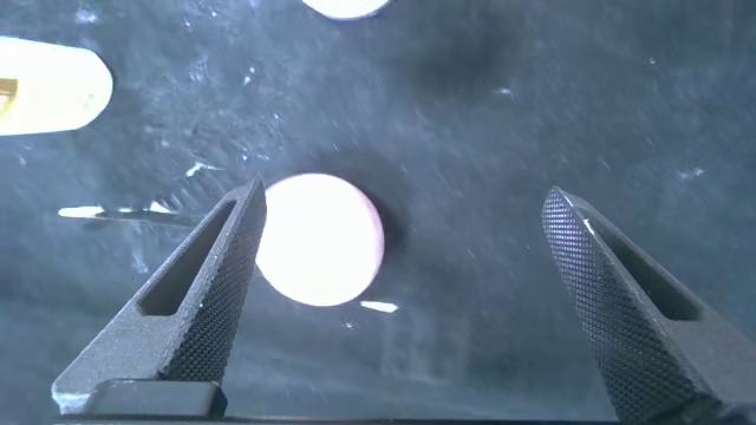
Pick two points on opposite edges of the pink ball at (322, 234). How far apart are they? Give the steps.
Actual size: about 6.5 cm
Edges: (312, 305), (331, 176)
Size in the image = sqrt((331 - 312)^2 + (305 - 176)^2) = 130 px
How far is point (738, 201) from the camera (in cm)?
17.3
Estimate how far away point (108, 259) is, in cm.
26.0
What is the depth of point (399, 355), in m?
0.234
